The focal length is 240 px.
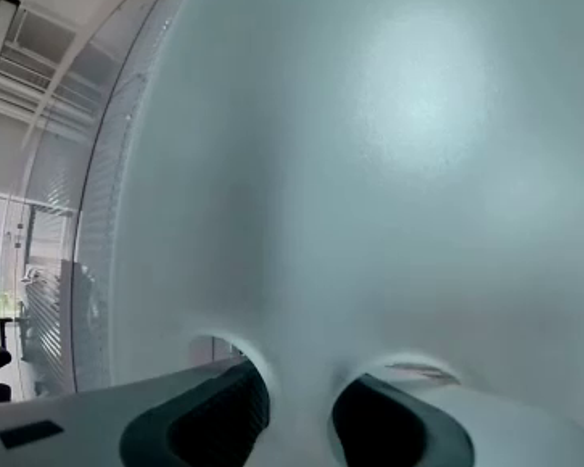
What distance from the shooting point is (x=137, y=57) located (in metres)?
0.44

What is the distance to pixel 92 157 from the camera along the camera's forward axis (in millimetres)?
433

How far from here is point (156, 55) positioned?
386mm

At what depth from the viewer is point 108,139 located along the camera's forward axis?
406 millimetres

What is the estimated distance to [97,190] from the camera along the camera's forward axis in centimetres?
39.0

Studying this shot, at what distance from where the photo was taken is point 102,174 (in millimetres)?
391

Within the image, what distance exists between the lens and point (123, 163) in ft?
1.17

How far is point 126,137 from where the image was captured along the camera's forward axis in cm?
36.9
